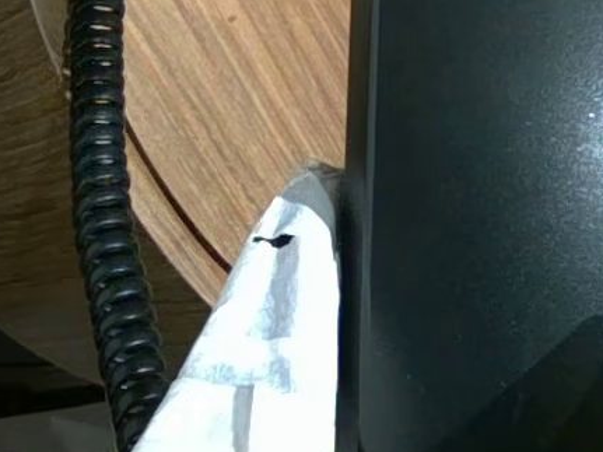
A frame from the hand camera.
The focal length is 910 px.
dist the surface at x=529, y=224 to the phone handset located at x=487, y=81 (centimeters)	1.6
the phone handset located at x=487, y=81 camera depth (centimeters)	9.8
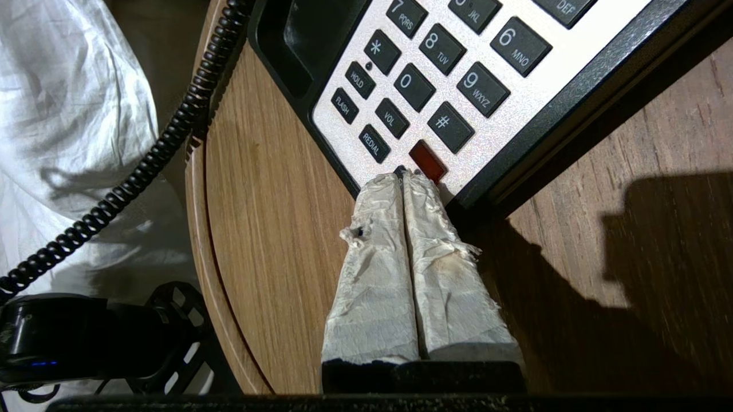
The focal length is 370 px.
dist the surface at x=364, y=255 to the red key located at x=428, y=161 (centimeters)	5.4
the red key located at x=428, y=161 camera depth (centimeters)	13.0
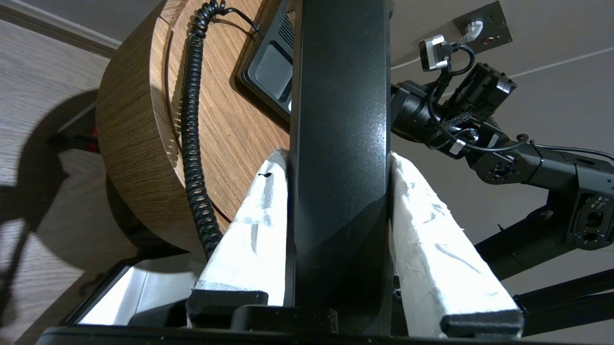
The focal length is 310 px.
dist the surface at x=578, y=265 to the black phone handset located at x=340, y=120 (centimeters)	93.7
the black phone handset located at x=340, y=120 camera depth (centimeters)	10.1
